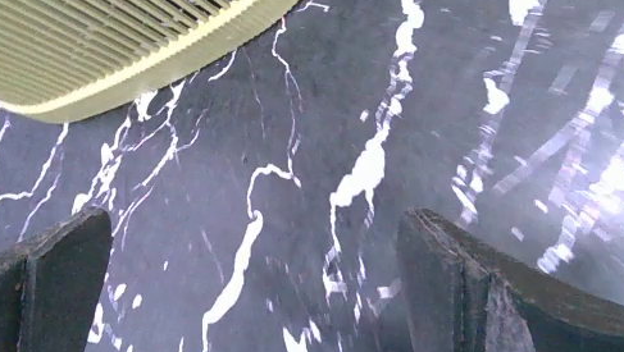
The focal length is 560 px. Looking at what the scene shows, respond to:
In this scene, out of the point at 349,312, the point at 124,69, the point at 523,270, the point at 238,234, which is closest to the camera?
the point at 523,270

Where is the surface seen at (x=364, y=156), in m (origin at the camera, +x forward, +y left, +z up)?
(0.208, -0.019, 0.007)

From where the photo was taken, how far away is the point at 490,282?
9.4 centimetres

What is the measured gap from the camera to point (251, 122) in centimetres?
23.3

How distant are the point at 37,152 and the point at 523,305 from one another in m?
0.28

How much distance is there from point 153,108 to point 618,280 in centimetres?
19.9

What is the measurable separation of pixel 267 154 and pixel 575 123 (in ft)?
0.37

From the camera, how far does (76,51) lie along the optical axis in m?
0.23

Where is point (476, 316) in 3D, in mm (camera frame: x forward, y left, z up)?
(95, -27, -24)

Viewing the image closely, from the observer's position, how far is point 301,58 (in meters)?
0.23

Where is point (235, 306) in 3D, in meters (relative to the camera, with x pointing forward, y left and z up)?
(0.224, 0.031, -0.052)

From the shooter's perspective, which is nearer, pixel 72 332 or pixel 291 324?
pixel 72 332

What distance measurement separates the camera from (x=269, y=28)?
0.24 meters

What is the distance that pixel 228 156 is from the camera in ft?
0.77

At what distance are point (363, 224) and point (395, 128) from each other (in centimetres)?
3.7

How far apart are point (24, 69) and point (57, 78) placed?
14mm

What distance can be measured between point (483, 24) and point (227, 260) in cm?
13.3

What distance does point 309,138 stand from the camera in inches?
8.64

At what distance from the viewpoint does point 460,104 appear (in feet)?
0.64

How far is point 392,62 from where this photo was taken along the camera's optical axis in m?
0.21

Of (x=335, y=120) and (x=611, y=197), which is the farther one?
(x=335, y=120)

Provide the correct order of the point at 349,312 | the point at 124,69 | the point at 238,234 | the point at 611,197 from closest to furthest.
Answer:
the point at 611,197, the point at 349,312, the point at 238,234, the point at 124,69
